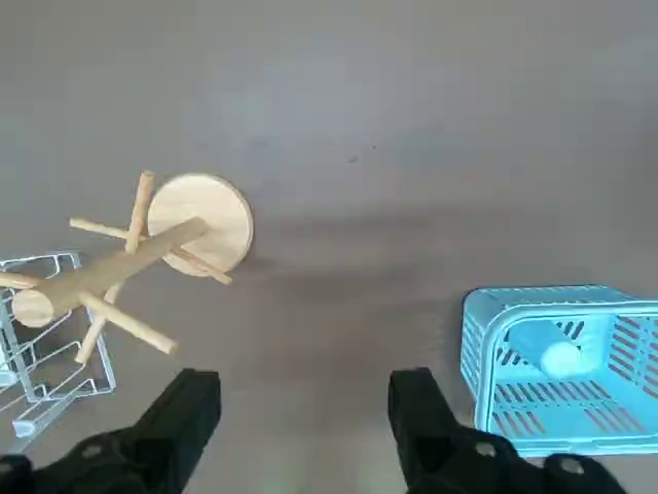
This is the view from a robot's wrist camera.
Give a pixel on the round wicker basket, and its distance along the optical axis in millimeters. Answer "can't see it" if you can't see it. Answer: can't see it
I want to know how far the point at (525,385) is from the camera. In millimeters, please. A rough figure will do. Just the number. Answer: 624
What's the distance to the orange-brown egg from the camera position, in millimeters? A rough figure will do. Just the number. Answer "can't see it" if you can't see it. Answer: can't see it
Give a pixel on a pale blue IKEA cup, and its distance along the optical axis in millimeters. Answer "can't see it" if you can't see it. Answer: (560,356), 543 millimeters
Tell me how far it is between the blue basket seen at (483,341) and the point at (389,33). In millimeters, please. A rough figure will do. Just the number. Answer "can't see it" if you can't see it. Answer: 418
Less than 1200 millimeters between the lens and the wooden cup rack seen at (200,220)? (Y/N)
Answer "can't see it" if you can't see it. Answer: Y
